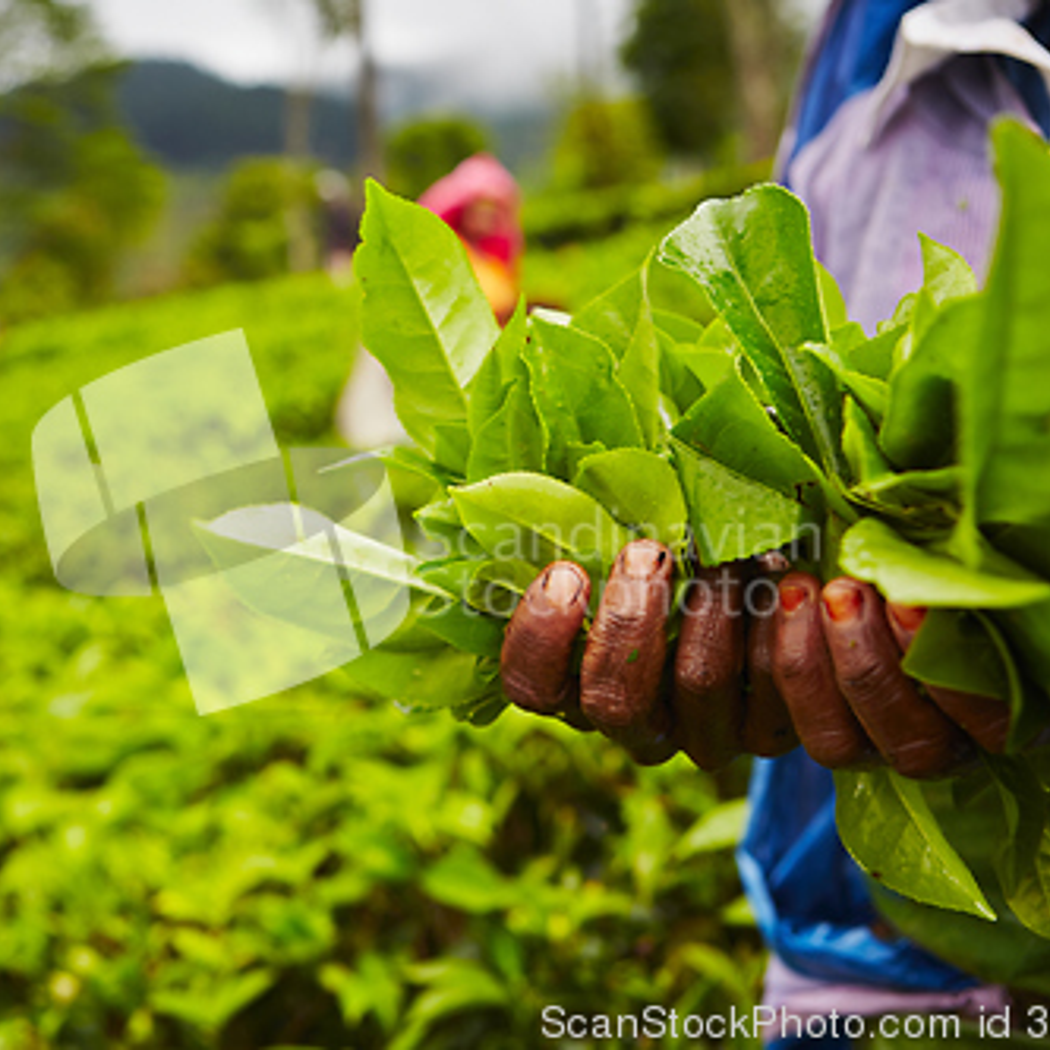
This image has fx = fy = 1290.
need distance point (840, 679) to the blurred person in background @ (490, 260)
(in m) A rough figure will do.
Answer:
2.57 meters
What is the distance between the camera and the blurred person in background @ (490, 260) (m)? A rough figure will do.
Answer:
3.46 meters
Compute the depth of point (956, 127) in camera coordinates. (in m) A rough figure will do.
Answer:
1.64 meters
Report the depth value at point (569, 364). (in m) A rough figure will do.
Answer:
1.12 meters
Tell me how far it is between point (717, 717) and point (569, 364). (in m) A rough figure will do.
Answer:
0.33 meters
